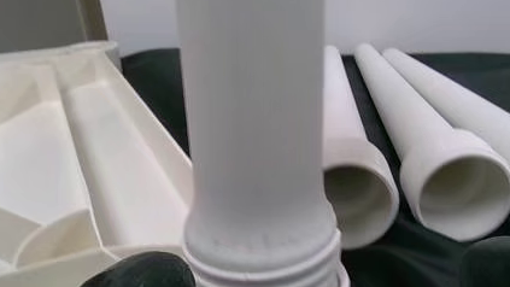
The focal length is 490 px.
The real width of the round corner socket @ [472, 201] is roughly 59 mm.
